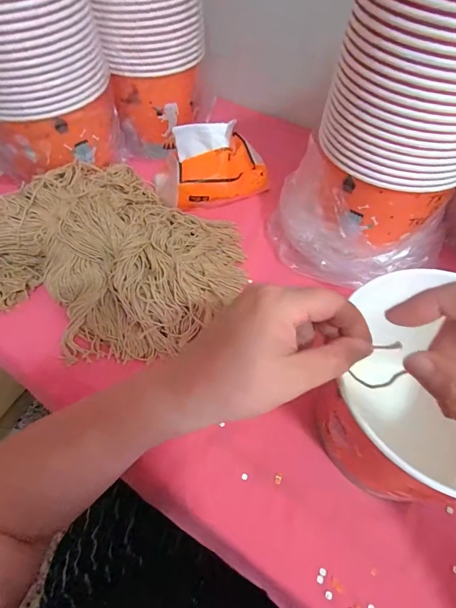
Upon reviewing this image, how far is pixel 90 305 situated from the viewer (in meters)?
0.399

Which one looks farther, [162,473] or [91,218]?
[91,218]

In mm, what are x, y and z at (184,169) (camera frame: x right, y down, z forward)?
(-58, -178, 477)

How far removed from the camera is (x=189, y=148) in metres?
0.473

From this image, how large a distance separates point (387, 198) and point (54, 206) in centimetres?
35.3

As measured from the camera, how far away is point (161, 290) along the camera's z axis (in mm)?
383

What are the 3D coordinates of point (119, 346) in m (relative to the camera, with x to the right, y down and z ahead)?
(-0.117, 0.046, 0.386)

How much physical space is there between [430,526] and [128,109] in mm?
599

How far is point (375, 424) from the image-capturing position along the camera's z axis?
13.61 inches

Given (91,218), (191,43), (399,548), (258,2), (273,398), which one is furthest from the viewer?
(258,2)

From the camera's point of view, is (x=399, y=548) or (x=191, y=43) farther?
(x=191, y=43)

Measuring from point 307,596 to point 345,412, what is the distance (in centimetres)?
15.2

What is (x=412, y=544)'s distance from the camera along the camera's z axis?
296mm

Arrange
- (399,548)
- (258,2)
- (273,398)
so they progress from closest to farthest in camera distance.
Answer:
(273,398) < (399,548) < (258,2)

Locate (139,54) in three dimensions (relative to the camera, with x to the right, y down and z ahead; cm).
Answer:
(-11.4, -32.0, 46.2)

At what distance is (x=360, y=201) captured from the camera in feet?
1.250

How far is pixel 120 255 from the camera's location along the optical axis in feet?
1.219

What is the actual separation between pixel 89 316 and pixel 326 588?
1.084ft

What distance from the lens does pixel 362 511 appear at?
310mm

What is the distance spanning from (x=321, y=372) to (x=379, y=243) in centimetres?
26.1

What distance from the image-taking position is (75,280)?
1.293 feet

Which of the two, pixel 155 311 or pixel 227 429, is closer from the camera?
pixel 227 429

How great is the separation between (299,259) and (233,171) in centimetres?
16.4
